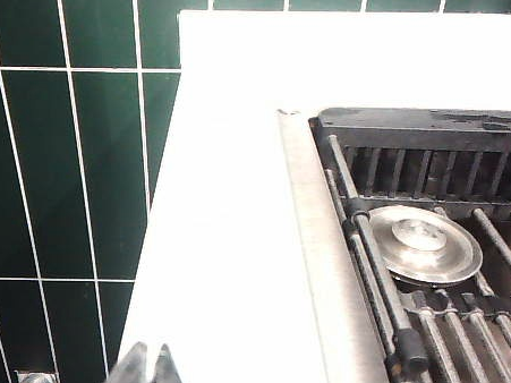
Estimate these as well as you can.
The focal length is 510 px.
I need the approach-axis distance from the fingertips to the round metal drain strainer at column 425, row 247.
Looks like 22.0 cm.
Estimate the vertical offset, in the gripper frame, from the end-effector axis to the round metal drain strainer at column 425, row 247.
Shift 15.1 cm down.
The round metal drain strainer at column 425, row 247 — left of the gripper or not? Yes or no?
no
